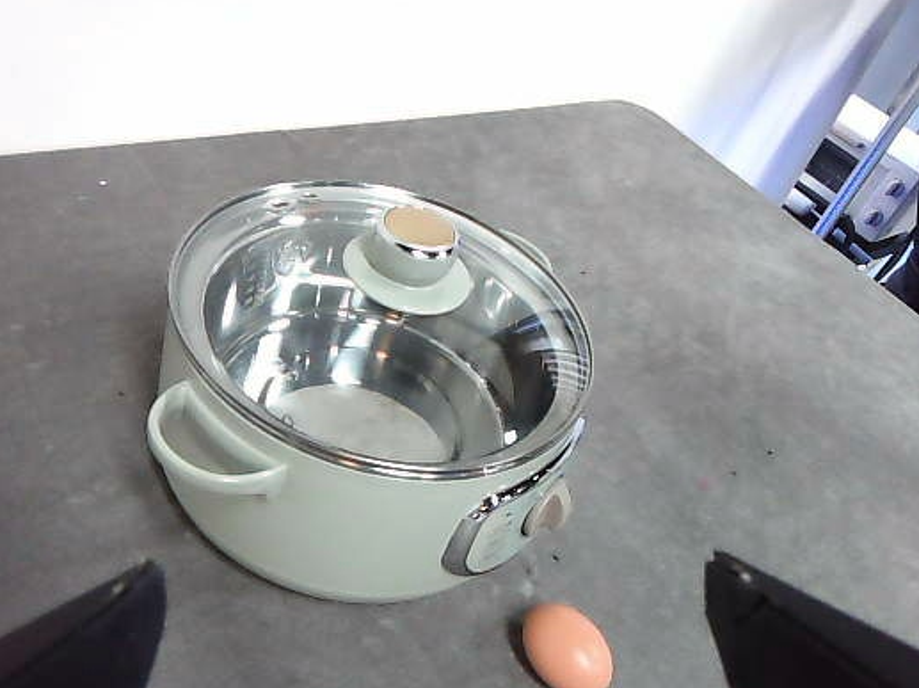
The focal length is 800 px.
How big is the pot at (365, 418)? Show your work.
Real span ≈ 21.9 cm
Edges: (163, 363), (582, 425)
Span in pixels = √((582 − 163)² + (425 − 363)²) = 424 px
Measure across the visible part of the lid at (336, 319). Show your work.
Real span ≈ 23.5 cm
Edges: (169, 281), (588, 377)
Span in pixels = √((588 − 169)² + (377 − 281)²) = 430 px
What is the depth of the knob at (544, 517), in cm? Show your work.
Real span ≈ 3.2 cm
Edges: (528, 536), (567, 492)
Span in pixels = √((567 − 528)² + (536 − 492)²) = 59 px
Depth = focal length × real span ÷ span in pixels = 800 × 3.2 ÷ 59 = 43.4 cm
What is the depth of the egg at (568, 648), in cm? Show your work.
Real span ≈ 4.3 cm
Edges: (540, 677), (593, 624)
Span in pixels = √((593 − 540)² + (677 − 624)²) = 75 px
Depth = focal length × real span ÷ span in pixels = 800 × 4.3 ÷ 75 = 45.9 cm
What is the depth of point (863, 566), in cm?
60.8
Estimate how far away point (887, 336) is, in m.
0.852
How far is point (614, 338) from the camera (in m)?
0.724
